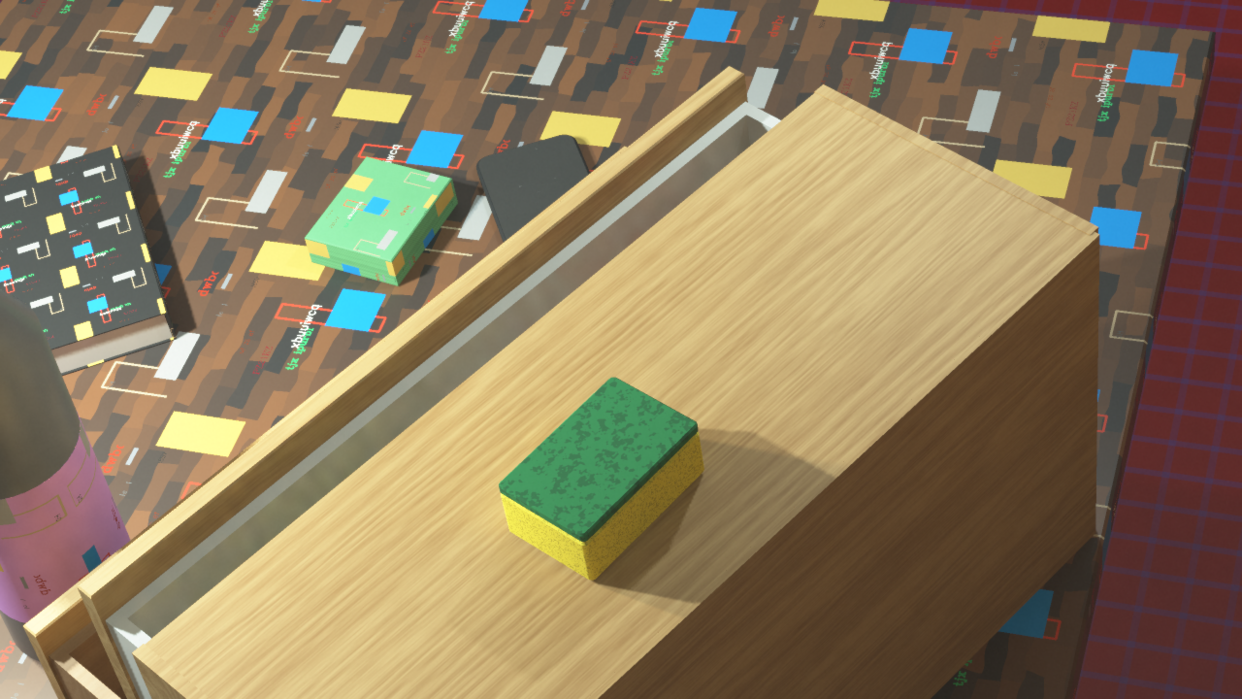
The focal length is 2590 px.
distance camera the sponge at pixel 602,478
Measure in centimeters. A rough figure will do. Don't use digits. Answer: One hundred twenty-three centimetres.
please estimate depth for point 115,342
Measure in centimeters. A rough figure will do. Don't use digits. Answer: One hundred seventy-three centimetres.
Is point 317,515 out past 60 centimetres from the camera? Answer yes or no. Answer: Yes.
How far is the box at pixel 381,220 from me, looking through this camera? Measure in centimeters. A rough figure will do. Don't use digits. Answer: One hundred seventy-six centimetres.
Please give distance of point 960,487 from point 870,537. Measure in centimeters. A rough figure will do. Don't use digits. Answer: Eight centimetres.
